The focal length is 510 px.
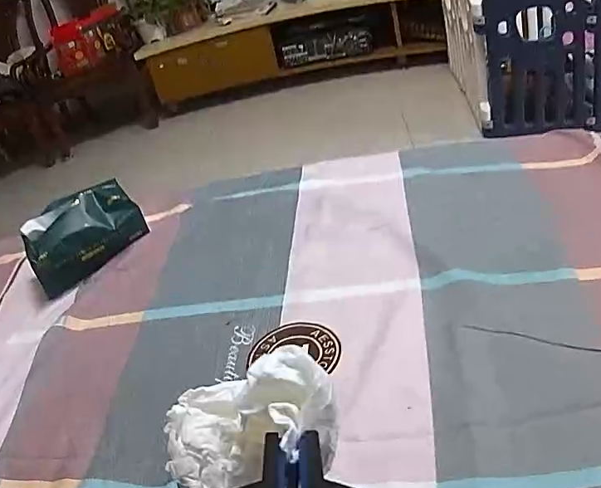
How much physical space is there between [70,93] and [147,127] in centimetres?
45.5

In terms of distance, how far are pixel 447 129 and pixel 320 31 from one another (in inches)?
35.20

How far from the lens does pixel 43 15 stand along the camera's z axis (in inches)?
99.51

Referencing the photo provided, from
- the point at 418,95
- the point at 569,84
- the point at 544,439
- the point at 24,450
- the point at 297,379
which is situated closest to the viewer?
the point at 297,379

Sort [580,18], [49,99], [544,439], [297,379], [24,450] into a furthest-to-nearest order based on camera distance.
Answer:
[49,99] > [580,18] > [24,450] > [544,439] > [297,379]

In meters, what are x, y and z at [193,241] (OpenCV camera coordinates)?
(-0.130, -0.005, 0.611)

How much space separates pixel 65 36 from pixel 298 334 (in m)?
2.388

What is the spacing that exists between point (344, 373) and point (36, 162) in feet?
9.217

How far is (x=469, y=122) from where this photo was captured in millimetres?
1786

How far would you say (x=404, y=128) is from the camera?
1.839m

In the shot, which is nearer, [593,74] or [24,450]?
[24,450]

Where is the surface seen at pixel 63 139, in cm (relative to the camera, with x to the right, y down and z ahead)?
(-126.1, -59.9, 251.2)

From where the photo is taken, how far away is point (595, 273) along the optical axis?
0.422 metres

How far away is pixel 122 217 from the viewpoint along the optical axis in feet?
1.998

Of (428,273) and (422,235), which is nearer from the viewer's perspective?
(428,273)

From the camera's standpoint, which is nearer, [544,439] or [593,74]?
[544,439]

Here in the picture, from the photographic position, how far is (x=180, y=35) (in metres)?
2.321

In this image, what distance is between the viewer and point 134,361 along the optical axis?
1.527 feet

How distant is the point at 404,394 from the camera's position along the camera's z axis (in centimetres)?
37.0

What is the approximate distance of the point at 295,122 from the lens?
208.3 centimetres

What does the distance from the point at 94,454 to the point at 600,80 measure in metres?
1.749

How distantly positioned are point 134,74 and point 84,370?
7.179 feet

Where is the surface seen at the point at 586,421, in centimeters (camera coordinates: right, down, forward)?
(20.7, 12.0, 31.0)
